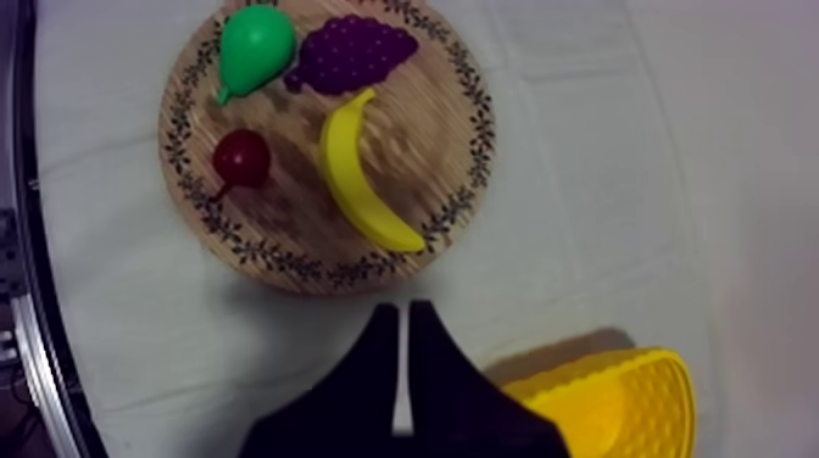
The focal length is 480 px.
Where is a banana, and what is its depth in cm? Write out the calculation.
Location: (365, 208)
Edge pixels: (340, 106), (387, 248)
Apparent size = sqrt((387 - 340)^2 + (248 - 106)^2) = 150 px
Actual size: about 12.5 cm
Distance = focal length * actual size / apparent size = 480 * 12.5 / 150 = 40.0 cm
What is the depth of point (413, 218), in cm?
41.4
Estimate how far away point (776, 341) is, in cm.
43.6
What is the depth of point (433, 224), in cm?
41.6
